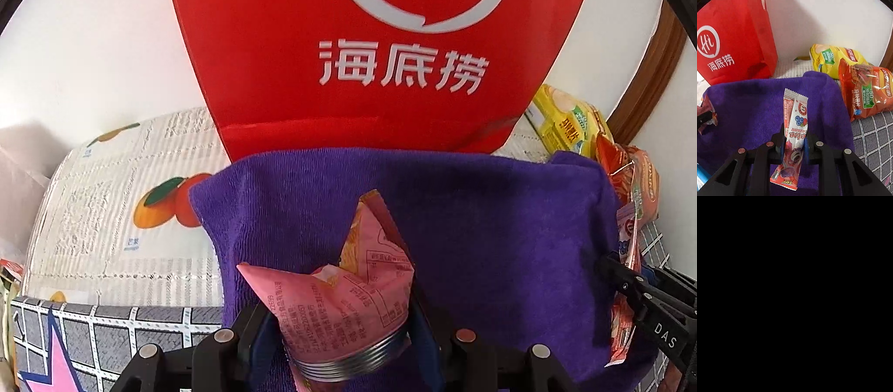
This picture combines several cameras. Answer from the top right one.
1. how far between the orange chip bag seen at (x=868, y=90) and the long red-and-white berry wafer bar seen at (x=794, y=131)
145 mm
2. Distance from camera: which is greater, the orange chip bag seen at (x=868, y=90) or the long red-and-white berry wafer bar seen at (x=794, y=131)?
the orange chip bag
3. How far away from the viewer does the yellow chip bag seen at (x=832, y=60) sit?
178 mm
4. What's the extra depth of the purple towel seen at (x=747, y=108) beyond the spot at pixel (x=729, y=44)?
55 mm
5. For the log: distance between the spot at pixel (x=785, y=68) and the purple towel seen at (x=747, y=108)?
145 mm
6. how far away is the spot at pixel (x=811, y=124) from the camera in this shot
146 mm
7. is the spot at pixel (x=767, y=61) closer than 400 mm to the camera
(yes/no)
yes
